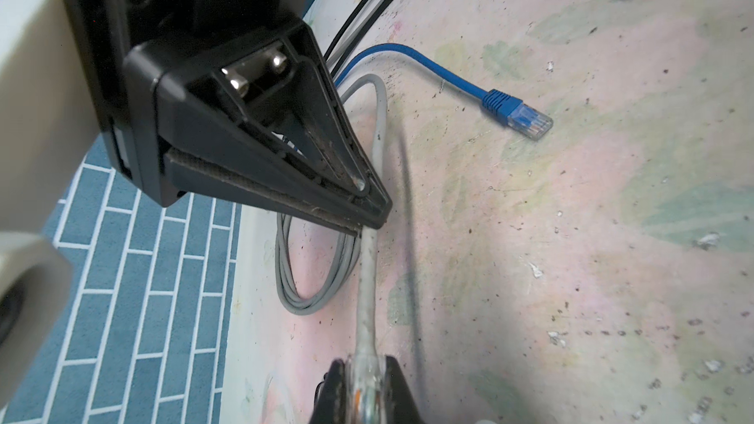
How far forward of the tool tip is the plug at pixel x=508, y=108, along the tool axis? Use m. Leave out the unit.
0.117
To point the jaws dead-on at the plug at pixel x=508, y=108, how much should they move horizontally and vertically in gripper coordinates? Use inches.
right by 3.6, up by 2.4
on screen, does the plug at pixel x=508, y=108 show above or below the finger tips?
above
